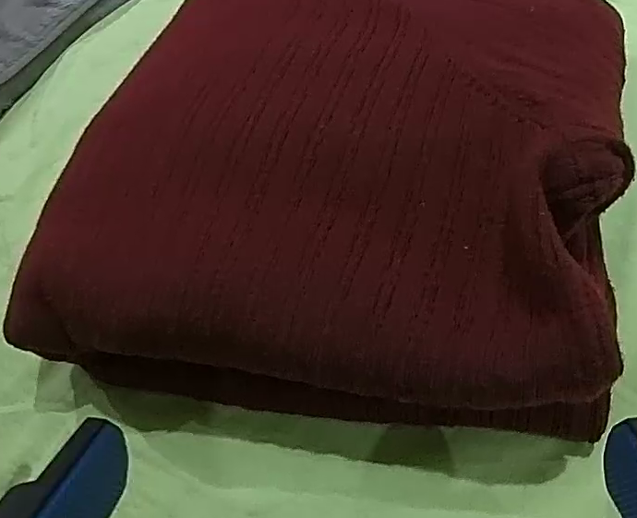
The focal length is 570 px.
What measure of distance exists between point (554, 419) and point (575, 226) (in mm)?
61

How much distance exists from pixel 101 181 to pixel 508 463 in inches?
6.97

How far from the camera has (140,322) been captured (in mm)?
177

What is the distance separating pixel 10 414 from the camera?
24.0cm

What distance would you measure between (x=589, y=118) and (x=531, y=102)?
0.022 metres

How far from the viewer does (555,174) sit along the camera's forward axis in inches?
6.25

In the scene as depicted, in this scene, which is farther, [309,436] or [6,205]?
[6,205]

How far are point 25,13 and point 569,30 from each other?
483mm

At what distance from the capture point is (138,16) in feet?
1.551

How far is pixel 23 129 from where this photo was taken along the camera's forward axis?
42.3 centimetres

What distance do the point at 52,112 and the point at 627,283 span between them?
16.55 inches

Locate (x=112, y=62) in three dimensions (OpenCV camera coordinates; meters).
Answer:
(-0.172, -0.161, 0.429)

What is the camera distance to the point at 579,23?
0.222 m

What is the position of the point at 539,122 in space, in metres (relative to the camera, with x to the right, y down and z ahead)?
(0.074, -0.046, 0.178)

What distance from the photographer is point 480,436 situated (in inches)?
6.92

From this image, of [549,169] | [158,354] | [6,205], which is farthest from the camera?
[6,205]

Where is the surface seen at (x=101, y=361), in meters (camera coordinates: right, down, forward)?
(-0.091, 0.042, 0.224)

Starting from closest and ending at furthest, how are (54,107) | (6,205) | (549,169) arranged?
(549,169)
(6,205)
(54,107)

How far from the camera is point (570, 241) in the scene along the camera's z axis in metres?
0.163

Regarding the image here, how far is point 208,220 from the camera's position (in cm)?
18.4

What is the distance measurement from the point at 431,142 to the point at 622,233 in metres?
0.092

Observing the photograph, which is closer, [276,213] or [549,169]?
[549,169]
